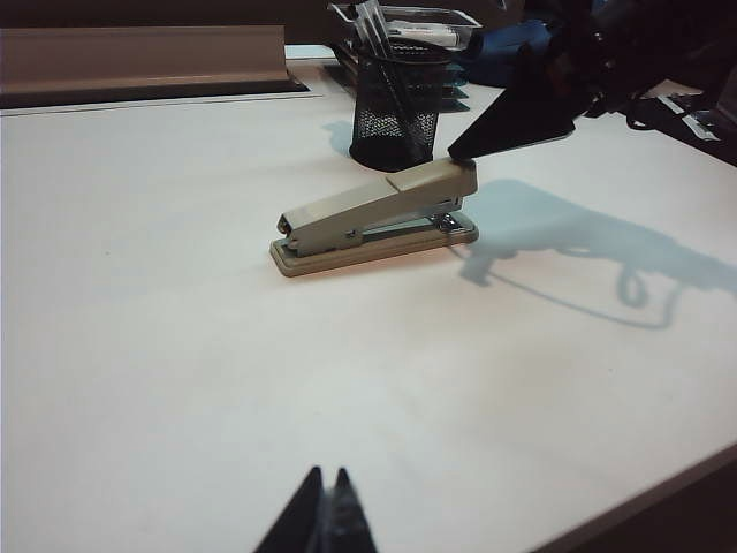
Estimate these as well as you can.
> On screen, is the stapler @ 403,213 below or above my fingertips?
Above
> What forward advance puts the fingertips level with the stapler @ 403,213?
27.8 centimetres
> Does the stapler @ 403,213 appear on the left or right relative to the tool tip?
Right
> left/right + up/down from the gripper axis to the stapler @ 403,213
2.4 centimetres right / 5.9 centimetres down
